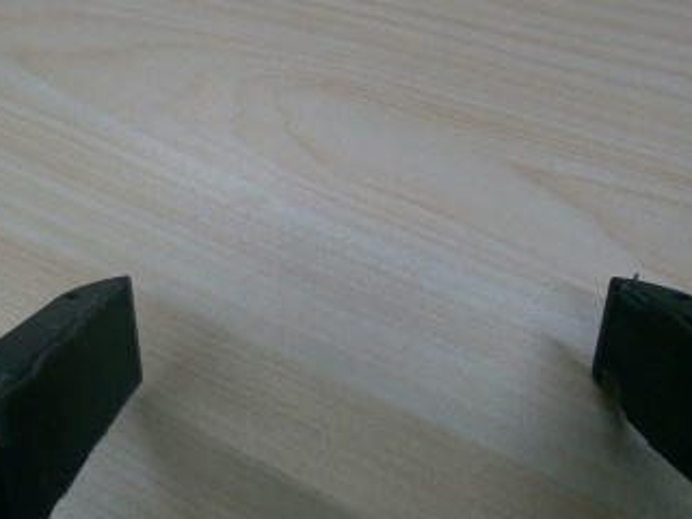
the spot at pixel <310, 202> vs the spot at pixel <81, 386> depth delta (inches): 2.2
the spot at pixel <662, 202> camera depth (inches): 4.8
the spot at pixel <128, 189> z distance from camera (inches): 4.8
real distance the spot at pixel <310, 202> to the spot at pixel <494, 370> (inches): 2.3
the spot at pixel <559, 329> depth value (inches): 4.2
